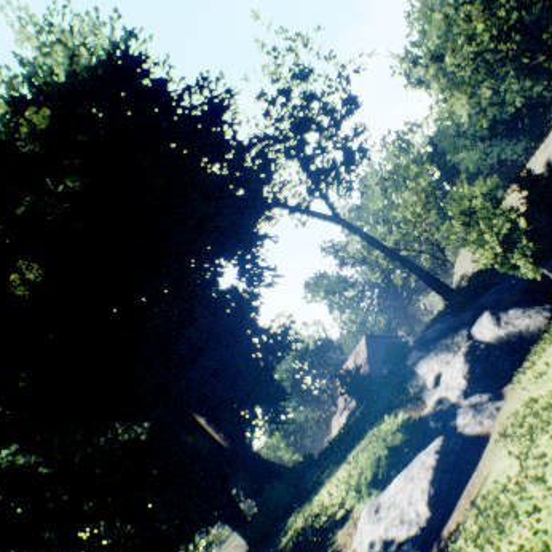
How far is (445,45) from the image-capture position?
46.3 metres

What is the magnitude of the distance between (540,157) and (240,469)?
35444mm

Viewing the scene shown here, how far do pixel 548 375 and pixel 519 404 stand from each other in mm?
1106

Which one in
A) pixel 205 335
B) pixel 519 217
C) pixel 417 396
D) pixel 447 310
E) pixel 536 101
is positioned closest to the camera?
pixel 519 217

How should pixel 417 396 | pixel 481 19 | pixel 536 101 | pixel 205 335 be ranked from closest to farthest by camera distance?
pixel 417 396, pixel 205 335, pixel 481 19, pixel 536 101

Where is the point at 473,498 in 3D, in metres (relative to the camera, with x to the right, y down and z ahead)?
(4.14, 4.65, 10.19)

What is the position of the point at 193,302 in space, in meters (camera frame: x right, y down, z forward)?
(-4.69, 1.55, 32.30)

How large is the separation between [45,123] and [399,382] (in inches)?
665

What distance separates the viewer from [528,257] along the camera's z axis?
1323 centimetres

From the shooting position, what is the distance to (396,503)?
12.0 meters

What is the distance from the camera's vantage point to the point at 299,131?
31598 mm

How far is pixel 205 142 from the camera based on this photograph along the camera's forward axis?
2783 cm

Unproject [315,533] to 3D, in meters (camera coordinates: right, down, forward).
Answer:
(1.24, 7.53, 15.11)

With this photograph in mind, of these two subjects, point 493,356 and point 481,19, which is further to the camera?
point 481,19

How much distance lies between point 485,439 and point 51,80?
26.0m

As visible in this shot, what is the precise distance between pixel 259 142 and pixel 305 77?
5304mm

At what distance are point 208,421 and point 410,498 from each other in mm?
15255

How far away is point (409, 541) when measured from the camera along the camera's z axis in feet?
35.1

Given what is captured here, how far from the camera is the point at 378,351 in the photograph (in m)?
73.4

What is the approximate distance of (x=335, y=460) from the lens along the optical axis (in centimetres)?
1906

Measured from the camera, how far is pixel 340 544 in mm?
13282

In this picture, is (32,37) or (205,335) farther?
(205,335)

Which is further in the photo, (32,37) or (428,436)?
(32,37)
